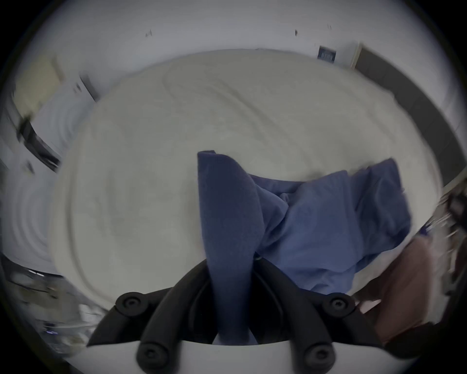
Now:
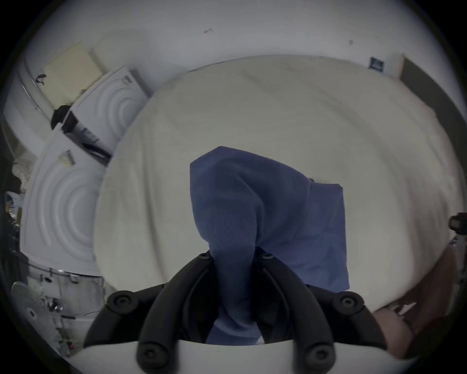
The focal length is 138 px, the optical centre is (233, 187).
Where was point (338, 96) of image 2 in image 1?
[232, 87]
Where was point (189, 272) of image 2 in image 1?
on the gripper
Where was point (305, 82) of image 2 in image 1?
[202, 79]
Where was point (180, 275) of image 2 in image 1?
on the gripper
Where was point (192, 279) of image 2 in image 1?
on the gripper
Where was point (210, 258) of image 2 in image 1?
on the gripper
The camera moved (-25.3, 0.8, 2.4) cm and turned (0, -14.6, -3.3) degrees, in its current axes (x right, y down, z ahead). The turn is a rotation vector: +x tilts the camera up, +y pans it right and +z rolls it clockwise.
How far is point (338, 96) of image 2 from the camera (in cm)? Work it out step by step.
Match in image 1: (232, 87)
Lens distortion: too large to triangulate
Depth by eye ~ 30.7 cm
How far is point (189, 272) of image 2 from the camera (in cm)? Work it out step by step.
Match in image 1: it moves with the camera, so can't triangulate
Depth by eye ~ 6.9 cm
